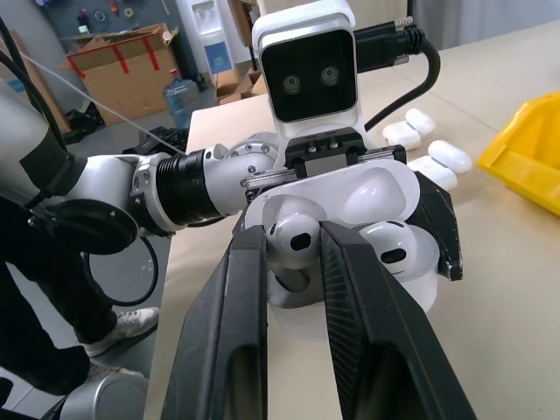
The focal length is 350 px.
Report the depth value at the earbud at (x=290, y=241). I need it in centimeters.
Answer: 10.1 centimeters or so.
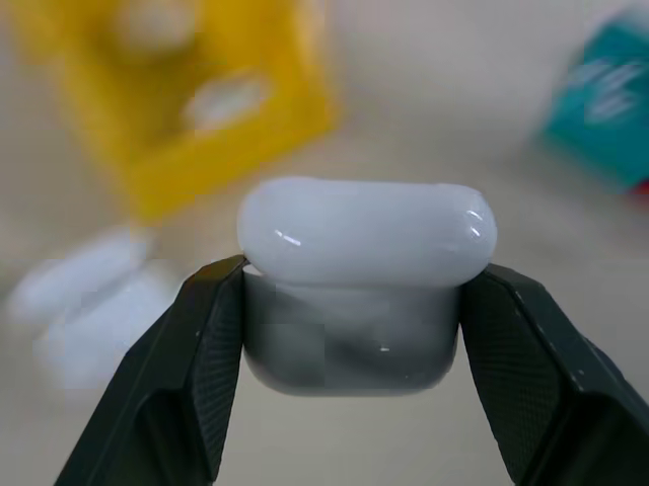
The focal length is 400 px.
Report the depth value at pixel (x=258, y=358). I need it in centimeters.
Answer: 8.7 centimeters or so.
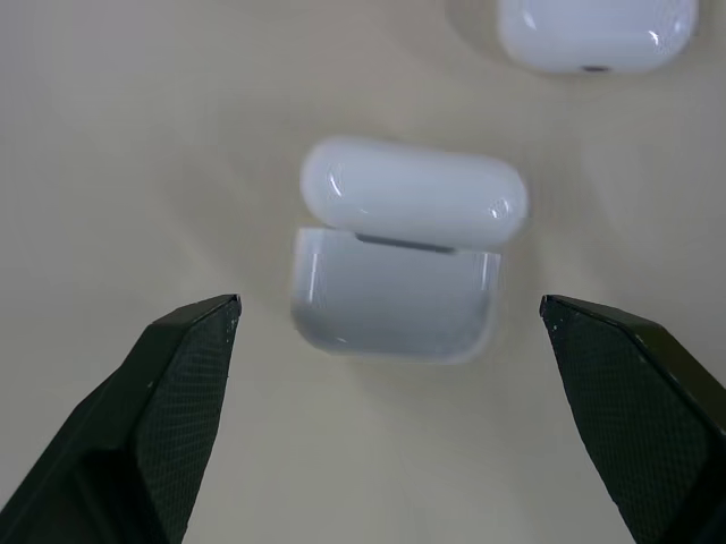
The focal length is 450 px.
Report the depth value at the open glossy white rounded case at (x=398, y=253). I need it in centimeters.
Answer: 9.8 centimeters or so.
